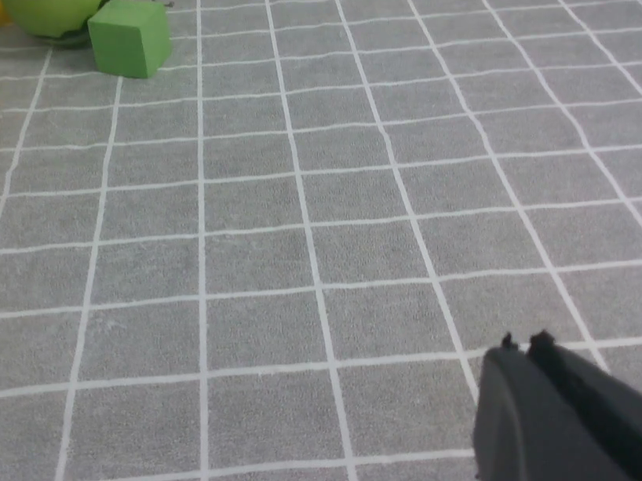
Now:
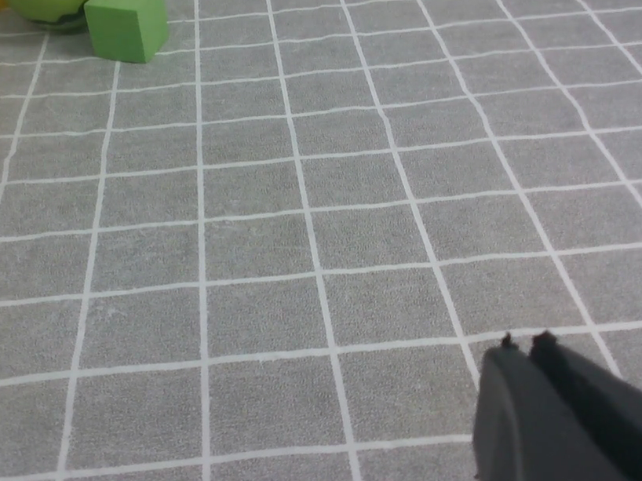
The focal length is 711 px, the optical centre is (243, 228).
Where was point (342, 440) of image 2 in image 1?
[341, 454]
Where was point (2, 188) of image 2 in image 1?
[3, 201]
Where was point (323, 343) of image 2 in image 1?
[322, 357]
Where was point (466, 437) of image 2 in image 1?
[465, 452]
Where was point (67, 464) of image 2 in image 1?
[65, 476]
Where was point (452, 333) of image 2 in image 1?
[451, 348]
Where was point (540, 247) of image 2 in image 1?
[539, 264]
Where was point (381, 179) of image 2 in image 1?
[381, 194]
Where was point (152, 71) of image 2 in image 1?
[154, 86]
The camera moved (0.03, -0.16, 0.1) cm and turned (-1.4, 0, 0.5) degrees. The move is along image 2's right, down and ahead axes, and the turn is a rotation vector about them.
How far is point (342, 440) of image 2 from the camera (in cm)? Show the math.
Same point in image 1: (341, 454)
Lens distortion: small
Without the rotation = (341, 454) rotated by (1.4, 0, -0.5) degrees = (342, 434)
Disparity in y = 434 - 440 = -6 px, too small to triangulate
Estimated depth ≈ 23.3 cm
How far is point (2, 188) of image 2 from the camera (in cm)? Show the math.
Same point in image 1: (3, 201)
Lens distortion: small
Without the rotation = (3, 201) rotated by (1.4, 0, -0.5) degrees = (2, 186)
Disparity in y = 186 - 188 = -2 px, too small to triangulate
Estimated depth ≈ 34.5 cm
